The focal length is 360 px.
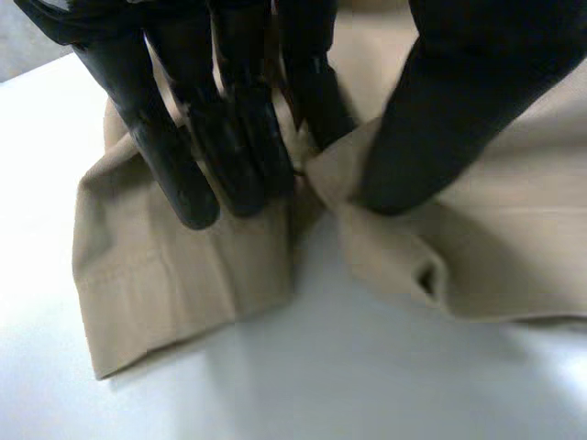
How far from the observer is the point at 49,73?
60.4 cm
